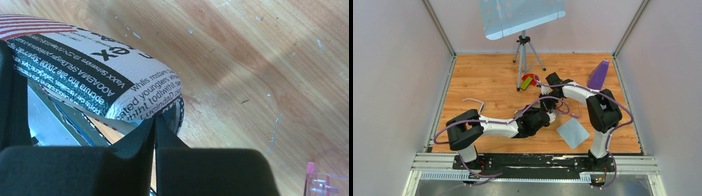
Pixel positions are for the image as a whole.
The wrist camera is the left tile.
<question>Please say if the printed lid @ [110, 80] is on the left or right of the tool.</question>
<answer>left</answer>
